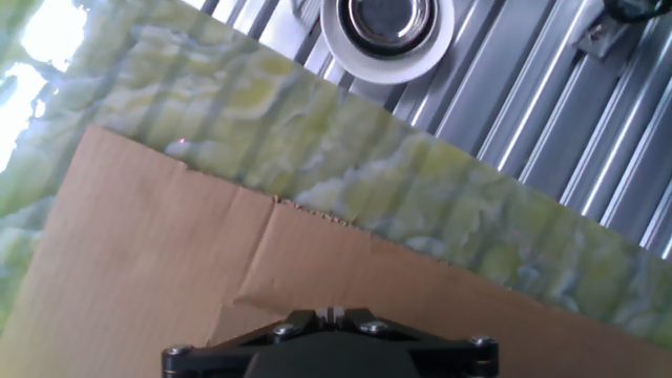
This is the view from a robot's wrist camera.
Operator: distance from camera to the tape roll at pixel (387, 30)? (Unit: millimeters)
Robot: approximately 391 millimeters
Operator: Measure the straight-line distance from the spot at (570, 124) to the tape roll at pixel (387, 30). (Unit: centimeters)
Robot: approximately 17.4 centimeters
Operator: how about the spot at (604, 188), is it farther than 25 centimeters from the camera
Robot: yes
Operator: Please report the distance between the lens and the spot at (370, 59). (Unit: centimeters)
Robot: approximately 38.8 centimeters
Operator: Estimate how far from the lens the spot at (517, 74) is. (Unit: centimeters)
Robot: approximately 40.0 centimeters
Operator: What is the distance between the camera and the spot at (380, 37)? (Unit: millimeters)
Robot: approximately 390 millimeters
